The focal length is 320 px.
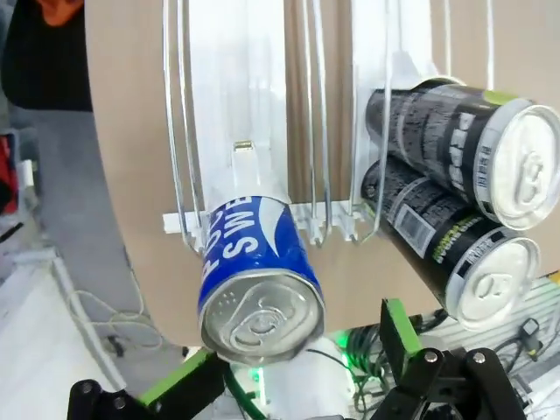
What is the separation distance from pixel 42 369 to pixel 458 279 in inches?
61.08

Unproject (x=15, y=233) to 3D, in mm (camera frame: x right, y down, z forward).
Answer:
(-1301, 32, 1121)

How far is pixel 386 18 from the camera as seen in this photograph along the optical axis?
0.191 meters

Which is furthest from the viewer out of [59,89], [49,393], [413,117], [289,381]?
[49,393]

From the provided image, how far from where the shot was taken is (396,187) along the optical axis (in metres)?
0.189

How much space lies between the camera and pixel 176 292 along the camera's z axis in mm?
278

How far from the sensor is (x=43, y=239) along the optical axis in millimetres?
1159

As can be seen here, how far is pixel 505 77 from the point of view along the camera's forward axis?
0.222 meters

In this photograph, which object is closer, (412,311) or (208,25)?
(208,25)

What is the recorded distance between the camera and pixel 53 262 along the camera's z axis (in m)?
1.190

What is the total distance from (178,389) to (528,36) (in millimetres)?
387

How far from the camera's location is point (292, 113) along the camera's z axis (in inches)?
8.65

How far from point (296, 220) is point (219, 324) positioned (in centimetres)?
14.7

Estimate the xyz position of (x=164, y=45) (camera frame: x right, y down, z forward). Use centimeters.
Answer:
(-8.7, -12.9, 18.7)

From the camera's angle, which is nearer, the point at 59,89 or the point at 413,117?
the point at 413,117

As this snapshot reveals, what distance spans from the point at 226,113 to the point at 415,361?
0.627 ft

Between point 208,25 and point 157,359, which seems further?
point 157,359

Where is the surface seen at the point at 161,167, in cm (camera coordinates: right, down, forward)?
(-9.6, -4.5, 22.6)

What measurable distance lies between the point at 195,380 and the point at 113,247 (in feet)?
4.324

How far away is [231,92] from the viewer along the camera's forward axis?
8.06 inches

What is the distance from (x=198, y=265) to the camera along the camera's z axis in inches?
10.52

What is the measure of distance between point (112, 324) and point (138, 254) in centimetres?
143.3

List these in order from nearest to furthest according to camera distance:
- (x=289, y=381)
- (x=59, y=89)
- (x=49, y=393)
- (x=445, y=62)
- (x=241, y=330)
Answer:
(x=241, y=330)
(x=445, y=62)
(x=289, y=381)
(x=59, y=89)
(x=49, y=393)
